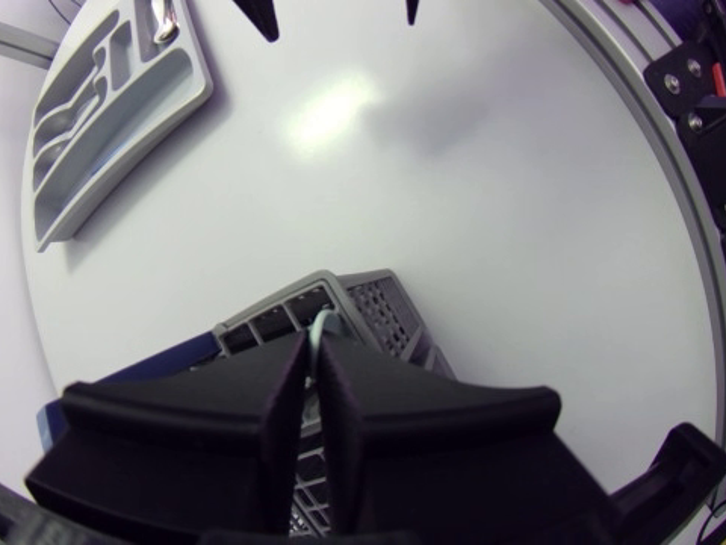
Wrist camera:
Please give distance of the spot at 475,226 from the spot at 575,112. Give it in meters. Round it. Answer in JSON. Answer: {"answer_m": 0.12}
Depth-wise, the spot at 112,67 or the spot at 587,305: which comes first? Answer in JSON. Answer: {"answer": "spot at 587,305"}
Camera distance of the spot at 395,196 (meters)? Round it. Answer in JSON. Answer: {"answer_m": 0.24}
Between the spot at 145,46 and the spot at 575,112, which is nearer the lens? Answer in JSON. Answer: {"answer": "spot at 575,112"}
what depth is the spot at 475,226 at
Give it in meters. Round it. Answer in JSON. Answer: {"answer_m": 0.22}
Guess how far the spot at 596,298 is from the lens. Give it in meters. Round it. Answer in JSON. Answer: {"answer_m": 0.20}
